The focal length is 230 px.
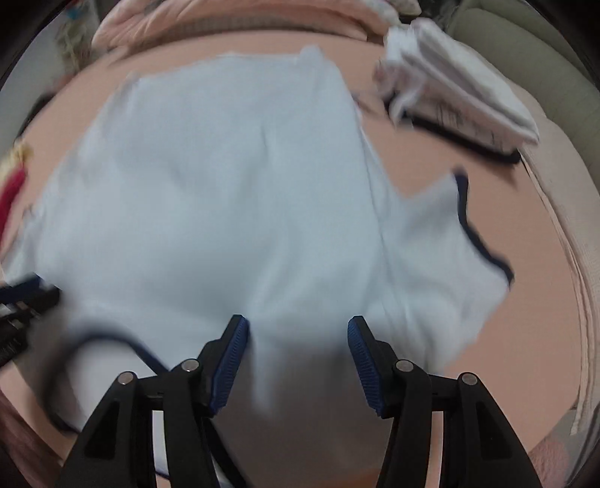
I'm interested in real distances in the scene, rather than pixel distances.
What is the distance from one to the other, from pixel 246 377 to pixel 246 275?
0.057 m

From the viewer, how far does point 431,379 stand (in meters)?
0.066

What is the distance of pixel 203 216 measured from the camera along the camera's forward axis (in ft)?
0.436

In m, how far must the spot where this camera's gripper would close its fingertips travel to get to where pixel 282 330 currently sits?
0.015

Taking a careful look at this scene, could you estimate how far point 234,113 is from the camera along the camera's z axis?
16.2 cm

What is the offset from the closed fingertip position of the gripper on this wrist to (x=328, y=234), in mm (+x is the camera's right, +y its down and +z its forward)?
(16, -50, 5)

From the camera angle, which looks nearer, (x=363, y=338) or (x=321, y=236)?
(x=363, y=338)

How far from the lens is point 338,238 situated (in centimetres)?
13.3

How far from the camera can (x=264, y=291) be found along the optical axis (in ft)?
0.407

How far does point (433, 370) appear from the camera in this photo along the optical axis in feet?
0.364

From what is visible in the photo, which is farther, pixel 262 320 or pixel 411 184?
pixel 411 184

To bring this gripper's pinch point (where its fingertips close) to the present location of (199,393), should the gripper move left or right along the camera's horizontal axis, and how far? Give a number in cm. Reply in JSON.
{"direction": "left", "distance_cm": 3.3}

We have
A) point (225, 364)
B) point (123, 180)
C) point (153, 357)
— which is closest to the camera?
point (225, 364)

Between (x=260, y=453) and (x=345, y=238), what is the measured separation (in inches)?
5.41

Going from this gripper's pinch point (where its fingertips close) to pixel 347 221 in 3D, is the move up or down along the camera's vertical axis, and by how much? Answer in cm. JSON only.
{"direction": "up", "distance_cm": 5.9}

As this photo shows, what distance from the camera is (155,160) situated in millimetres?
148

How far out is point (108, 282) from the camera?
118mm

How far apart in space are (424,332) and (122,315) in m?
0.189

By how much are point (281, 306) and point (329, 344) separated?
3.3 cm

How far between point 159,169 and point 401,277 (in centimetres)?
18.8

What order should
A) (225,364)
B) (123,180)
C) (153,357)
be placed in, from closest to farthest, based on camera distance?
(225,364) < (153,357) < (123,180)

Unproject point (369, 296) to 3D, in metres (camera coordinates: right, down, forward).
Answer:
(0.040, 0.022, 0.125)

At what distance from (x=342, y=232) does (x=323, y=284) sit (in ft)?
0.110

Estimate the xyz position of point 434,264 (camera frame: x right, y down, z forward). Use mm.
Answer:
(87, 4, 129)

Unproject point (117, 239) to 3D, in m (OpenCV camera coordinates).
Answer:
(-0.132, -0.014, 0.128)

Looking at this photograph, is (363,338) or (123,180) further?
(123,180)

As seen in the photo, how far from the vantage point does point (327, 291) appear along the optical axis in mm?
124
